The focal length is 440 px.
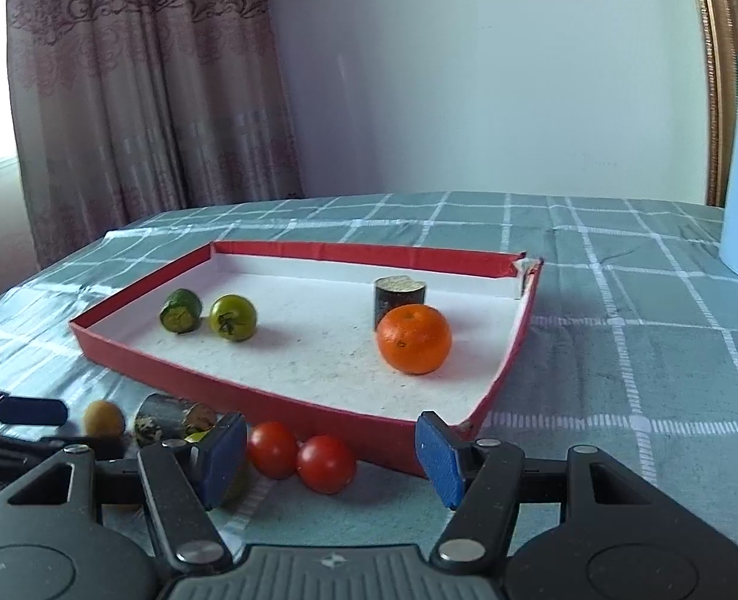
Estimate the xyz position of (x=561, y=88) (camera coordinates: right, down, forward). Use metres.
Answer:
(0.475, -0.509, 0.922)

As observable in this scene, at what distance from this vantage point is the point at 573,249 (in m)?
0.414

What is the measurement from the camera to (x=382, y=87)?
118.0cm

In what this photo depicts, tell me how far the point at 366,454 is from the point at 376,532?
40 millimetres

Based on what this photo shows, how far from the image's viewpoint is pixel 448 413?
228 millimetres

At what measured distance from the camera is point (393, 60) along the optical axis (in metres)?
1.123

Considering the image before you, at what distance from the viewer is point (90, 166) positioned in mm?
900

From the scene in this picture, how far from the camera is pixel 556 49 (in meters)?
0.881

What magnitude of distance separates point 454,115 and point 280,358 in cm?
101.7

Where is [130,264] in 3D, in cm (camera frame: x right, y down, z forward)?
(-31.7, -5.0, 53.7)

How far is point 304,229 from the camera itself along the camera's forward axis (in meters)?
0.560

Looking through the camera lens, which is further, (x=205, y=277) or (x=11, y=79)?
(x=11, y=79)

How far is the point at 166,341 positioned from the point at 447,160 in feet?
3.342

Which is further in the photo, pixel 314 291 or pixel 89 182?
pixel 89 182

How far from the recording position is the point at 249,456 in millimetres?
195

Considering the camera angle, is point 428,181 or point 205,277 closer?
point 205,277

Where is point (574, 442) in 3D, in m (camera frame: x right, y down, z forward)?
(0.102, 0.069, 0.196)

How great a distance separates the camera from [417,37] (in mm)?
1054

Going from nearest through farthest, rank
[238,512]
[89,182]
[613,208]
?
1. [238,512]
2. [613,208]
3. [89,182]

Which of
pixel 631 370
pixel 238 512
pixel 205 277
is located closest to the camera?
pixel 238 512

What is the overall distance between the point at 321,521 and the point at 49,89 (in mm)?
1128

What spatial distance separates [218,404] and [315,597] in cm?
20.5

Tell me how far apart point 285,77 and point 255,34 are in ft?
0.595
